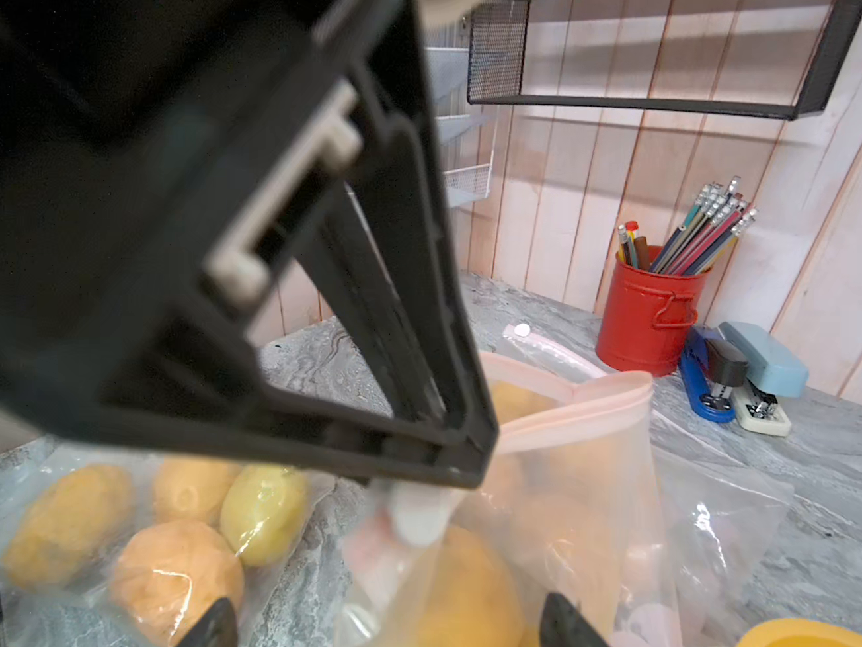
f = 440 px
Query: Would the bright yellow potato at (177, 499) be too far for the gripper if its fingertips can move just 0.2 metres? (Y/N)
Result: Y.
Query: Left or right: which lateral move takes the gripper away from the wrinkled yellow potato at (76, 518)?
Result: Right.
